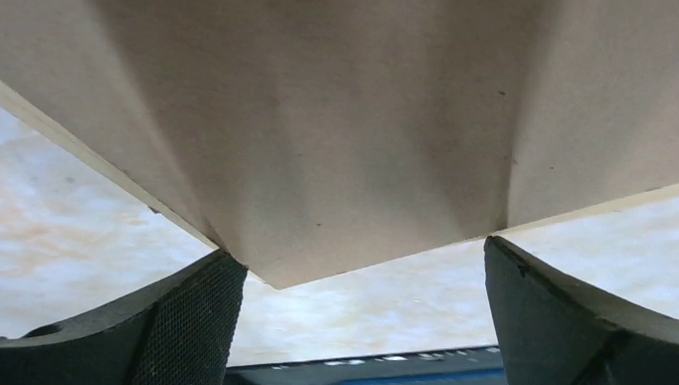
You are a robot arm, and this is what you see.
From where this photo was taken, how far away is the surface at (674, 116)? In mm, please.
The camera is 110 millimeters from the surface at (674, 116).
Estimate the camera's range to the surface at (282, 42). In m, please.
It's 0.092 meters away.
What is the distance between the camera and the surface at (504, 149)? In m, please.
Looks like 0.120 meters.
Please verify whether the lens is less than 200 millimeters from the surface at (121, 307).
Yes
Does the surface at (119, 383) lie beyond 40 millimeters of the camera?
Yes
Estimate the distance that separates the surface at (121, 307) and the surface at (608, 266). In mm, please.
About 213 millimeters apart.
